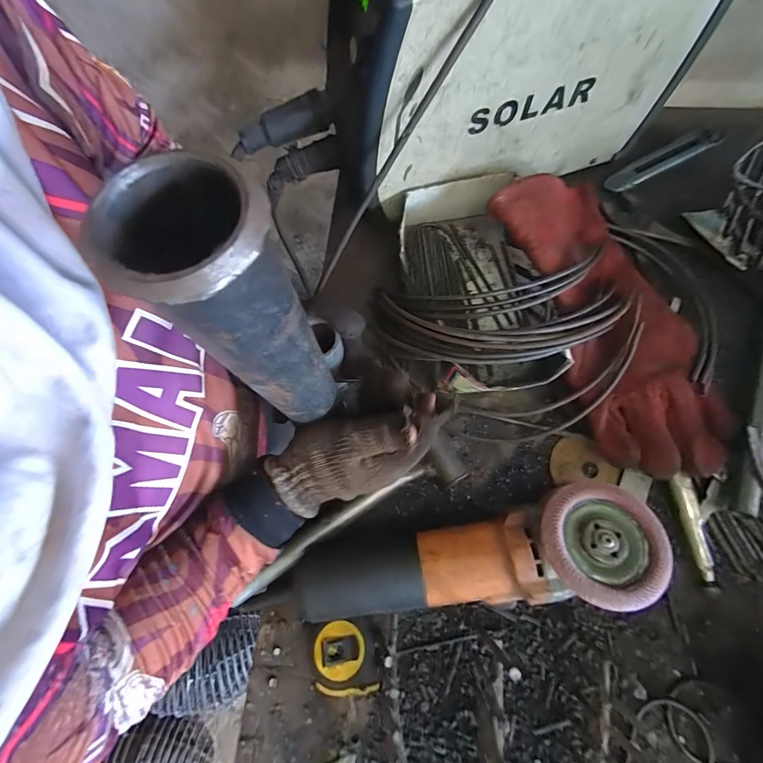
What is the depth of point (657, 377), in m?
0.33
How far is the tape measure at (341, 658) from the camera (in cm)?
30.7
